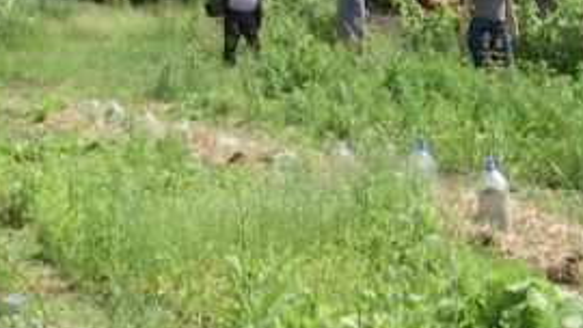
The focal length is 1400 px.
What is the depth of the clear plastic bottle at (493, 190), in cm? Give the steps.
Edge pixels: (494, 158), (494, 231)
True size ≈ 34.2 cm
Size in the image = 231 - 158 = 73 px
Distance from the camera = focal length · true size / size in the image = 1400 · 34.2 / 73 = 655.9 cm
